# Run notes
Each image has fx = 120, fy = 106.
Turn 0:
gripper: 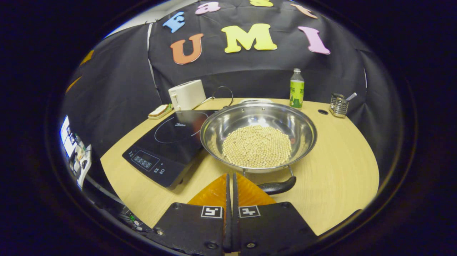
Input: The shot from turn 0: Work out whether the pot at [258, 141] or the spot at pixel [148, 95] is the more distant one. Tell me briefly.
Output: The spot at pixel [148, 95] is the farther one.
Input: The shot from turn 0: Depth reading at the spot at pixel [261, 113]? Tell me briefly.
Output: About 34.3 centimeters from the camera.
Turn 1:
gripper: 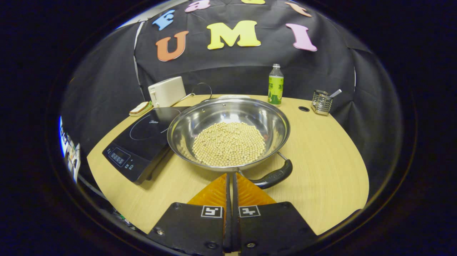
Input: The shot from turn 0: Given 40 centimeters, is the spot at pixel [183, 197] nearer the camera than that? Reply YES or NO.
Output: YES
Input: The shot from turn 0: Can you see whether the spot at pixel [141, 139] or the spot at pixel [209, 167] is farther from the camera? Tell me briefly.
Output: Probably the spot at pixel [141, 139].
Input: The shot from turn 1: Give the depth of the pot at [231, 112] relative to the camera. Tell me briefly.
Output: The camera is 34.7 centimeters from the pot at [231, 112].
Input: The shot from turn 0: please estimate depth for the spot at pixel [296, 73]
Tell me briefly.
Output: Its depth is about 36.5 centimeters.
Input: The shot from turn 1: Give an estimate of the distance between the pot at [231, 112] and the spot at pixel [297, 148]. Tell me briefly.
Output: I'd say 22.5 centimeters.
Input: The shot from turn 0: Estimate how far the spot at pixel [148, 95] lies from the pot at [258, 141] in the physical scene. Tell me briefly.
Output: Just about 98.0 centimeters.
